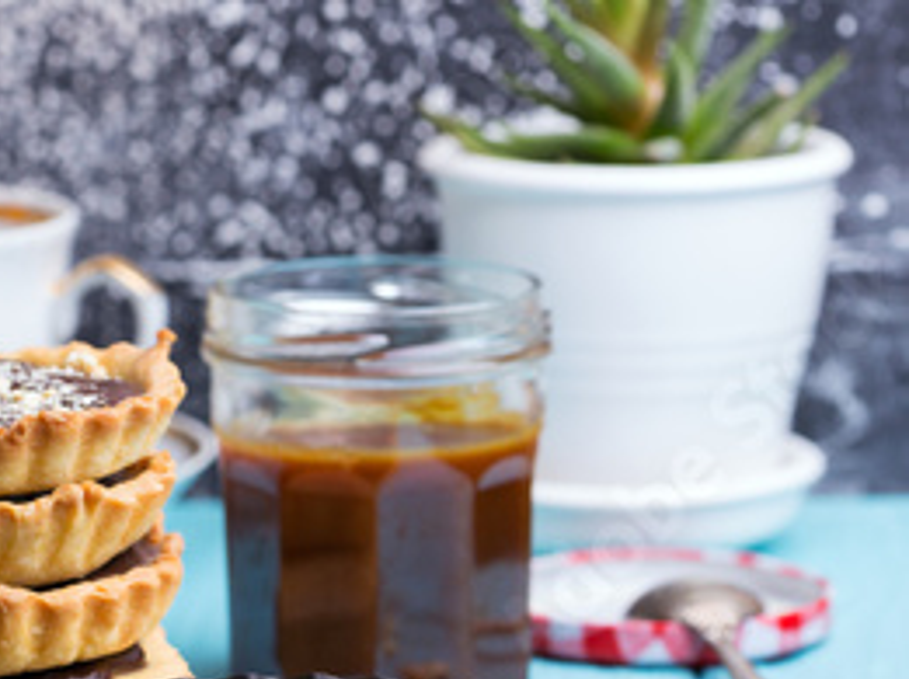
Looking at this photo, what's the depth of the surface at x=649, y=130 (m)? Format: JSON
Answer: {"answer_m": 1.004}
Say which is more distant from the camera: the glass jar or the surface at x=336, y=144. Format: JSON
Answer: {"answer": "surface at x=336, y=144"}
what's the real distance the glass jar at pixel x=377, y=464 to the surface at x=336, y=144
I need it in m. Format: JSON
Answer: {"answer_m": 0.244}
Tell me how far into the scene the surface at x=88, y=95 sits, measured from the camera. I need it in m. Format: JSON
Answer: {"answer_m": 1.093}
